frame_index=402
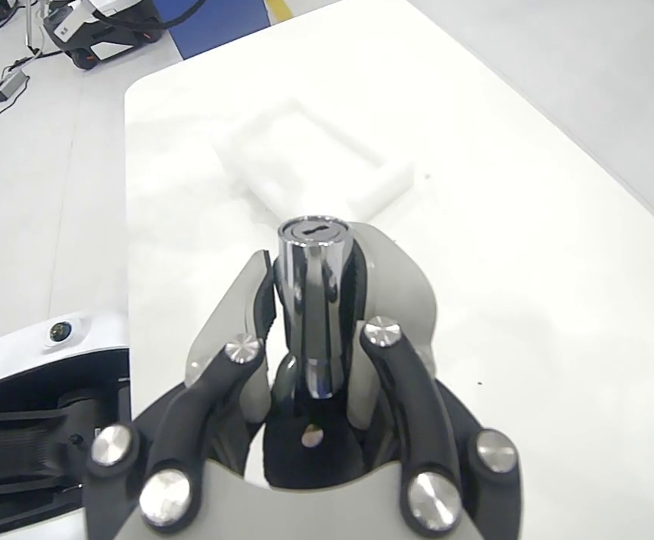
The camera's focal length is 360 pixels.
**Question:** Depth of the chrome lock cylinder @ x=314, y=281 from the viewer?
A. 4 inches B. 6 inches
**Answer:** A.

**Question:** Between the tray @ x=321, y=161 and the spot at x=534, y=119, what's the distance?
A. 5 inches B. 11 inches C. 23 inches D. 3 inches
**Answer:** B.

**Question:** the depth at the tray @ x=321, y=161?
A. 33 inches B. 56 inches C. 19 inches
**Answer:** C.

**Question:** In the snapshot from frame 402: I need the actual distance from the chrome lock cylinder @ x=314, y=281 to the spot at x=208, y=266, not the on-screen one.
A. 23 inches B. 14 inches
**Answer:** B.

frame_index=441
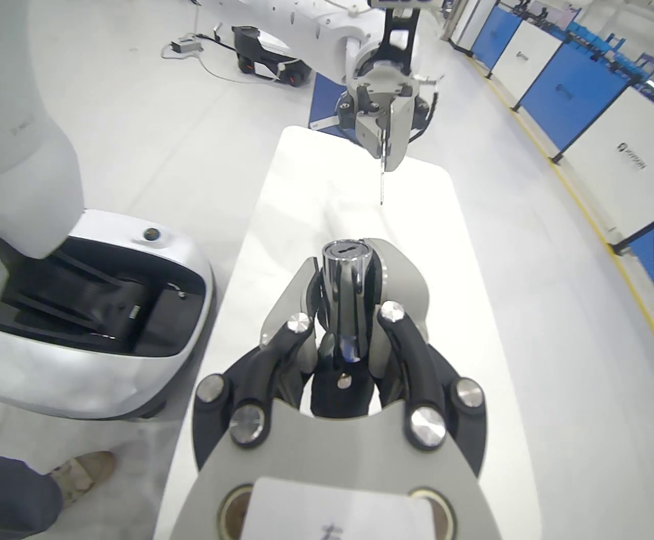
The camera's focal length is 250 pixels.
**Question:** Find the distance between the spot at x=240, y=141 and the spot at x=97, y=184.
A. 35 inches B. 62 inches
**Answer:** A.

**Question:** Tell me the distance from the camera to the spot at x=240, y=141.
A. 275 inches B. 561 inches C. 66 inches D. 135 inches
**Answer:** C.

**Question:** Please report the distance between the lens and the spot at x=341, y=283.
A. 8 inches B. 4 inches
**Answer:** B.

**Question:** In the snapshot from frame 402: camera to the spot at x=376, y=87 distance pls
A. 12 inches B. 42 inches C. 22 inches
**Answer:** C.

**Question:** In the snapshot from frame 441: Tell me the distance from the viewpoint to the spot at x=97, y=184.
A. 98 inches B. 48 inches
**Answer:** B.

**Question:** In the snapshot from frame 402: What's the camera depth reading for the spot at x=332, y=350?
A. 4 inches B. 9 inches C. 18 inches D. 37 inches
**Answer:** A.

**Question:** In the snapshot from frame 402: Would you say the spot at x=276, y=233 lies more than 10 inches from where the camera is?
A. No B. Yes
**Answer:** B.

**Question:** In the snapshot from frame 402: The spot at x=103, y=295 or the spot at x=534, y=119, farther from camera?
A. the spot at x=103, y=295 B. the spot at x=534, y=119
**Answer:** A.

